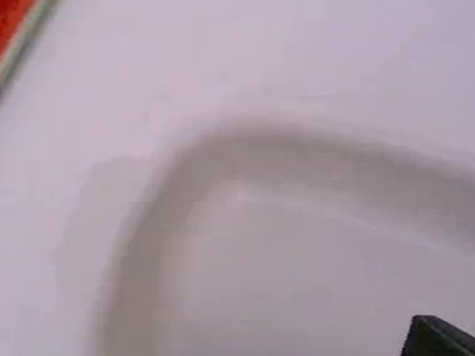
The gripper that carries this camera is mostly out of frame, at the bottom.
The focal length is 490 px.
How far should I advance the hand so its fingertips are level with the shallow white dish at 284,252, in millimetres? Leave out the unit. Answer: 113
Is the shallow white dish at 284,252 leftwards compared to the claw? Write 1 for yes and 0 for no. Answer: 0
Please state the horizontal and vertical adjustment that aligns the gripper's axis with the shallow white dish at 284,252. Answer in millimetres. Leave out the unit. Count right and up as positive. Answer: 50, -59
